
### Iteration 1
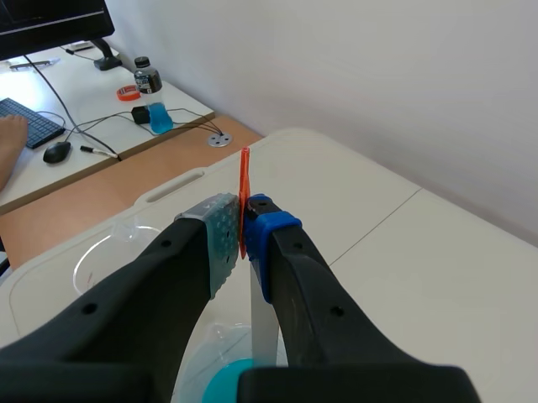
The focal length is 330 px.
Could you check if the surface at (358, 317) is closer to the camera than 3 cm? no
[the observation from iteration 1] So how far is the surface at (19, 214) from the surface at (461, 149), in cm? 99.6 cm

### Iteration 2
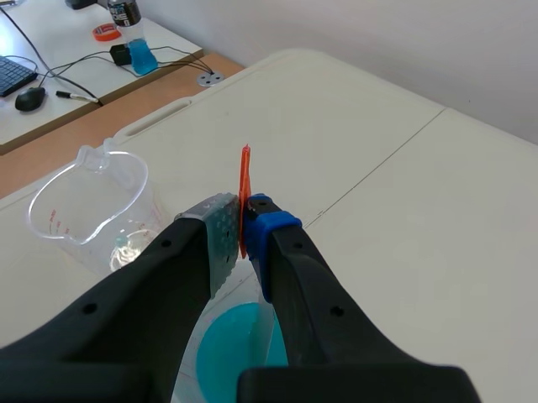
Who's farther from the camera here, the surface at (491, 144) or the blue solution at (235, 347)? the surface at (491, 144)
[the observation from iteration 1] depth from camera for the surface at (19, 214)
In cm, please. 81.1 cm
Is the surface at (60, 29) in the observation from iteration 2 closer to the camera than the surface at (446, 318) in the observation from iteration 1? no
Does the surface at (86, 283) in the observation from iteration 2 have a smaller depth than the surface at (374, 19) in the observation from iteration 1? yes
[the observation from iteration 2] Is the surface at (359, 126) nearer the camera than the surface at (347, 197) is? no
